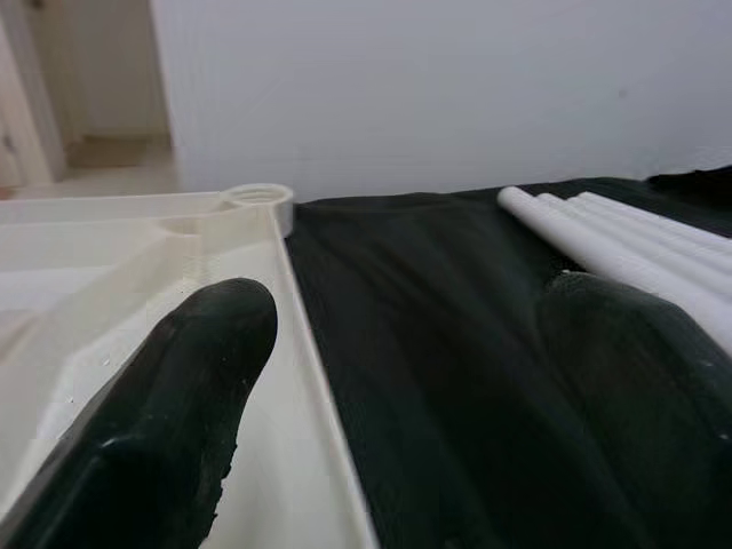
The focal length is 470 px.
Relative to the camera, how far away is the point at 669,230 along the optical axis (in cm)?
38.7

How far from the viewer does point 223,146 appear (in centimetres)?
49.0

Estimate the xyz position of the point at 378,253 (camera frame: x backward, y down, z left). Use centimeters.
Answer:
(-35.8, -1.6, -0.7)

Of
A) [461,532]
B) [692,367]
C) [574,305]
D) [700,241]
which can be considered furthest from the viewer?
[700,241]

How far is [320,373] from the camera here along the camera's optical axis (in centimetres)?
20.7

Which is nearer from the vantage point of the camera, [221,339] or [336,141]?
[221,339]

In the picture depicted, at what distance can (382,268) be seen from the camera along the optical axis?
33.4 centimetres

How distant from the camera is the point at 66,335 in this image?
242 millimetres

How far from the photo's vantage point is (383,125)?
0.54 m

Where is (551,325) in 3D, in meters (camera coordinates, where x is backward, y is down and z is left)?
(-0.096, 0.011, -0.038)

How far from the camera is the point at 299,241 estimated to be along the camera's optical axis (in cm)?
37.6

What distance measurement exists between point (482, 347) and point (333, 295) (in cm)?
10.2

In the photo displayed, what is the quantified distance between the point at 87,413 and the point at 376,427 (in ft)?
0.48

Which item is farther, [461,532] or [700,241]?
[700,241]

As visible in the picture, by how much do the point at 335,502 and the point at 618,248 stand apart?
283mm

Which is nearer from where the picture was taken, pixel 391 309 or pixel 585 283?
pixel 585 283

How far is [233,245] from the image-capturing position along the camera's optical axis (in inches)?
13.36

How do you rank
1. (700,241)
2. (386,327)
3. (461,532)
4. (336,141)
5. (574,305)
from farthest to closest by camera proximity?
(336,141), (700,241), (386,327), (461,532), (574,305)

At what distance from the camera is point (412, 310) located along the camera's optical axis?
0.930 ft

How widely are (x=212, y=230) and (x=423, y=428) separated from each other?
0.755 ft

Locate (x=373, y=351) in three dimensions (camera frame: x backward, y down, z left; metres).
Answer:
(-0.246, 0.041, -0.003)

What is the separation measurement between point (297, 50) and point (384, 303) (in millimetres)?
322

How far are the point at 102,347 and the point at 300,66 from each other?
36.0 cm
